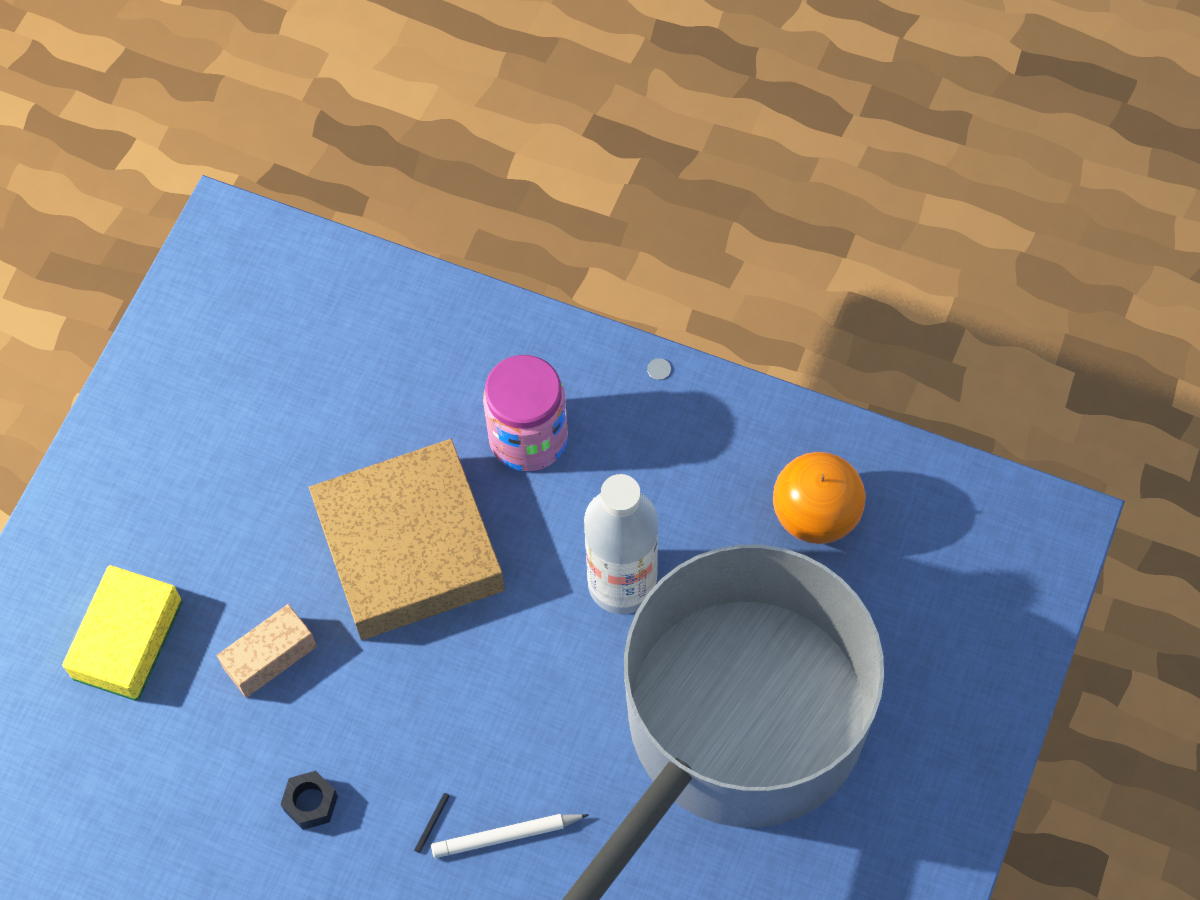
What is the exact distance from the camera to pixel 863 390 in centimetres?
267.8

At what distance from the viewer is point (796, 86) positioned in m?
2.863

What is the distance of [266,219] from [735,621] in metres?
0.571

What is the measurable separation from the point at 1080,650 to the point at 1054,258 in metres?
0.514

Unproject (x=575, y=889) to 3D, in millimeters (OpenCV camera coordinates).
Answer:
(-18, 319, 1611)

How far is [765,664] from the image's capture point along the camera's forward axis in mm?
1820

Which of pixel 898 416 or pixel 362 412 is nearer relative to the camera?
pixel 362 412

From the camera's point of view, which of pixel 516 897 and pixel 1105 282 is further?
pixel 1105 282

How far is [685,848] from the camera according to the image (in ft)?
5.777

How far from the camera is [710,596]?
1.821 meters

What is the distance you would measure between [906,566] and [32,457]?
123.6 cm

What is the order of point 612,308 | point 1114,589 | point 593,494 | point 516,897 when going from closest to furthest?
point 516,897, point 593,494, point 1114,589, point 612,308

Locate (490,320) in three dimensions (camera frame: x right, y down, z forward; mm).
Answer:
(-97, -115, 1963)

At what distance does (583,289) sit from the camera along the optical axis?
2.743m

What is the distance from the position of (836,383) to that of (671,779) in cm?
109.5

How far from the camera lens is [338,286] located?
1980mm

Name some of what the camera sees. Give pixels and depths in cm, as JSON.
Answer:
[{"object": "nut", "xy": [303, 785], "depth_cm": 177.4}]

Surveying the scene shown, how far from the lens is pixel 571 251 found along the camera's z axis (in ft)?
9.074
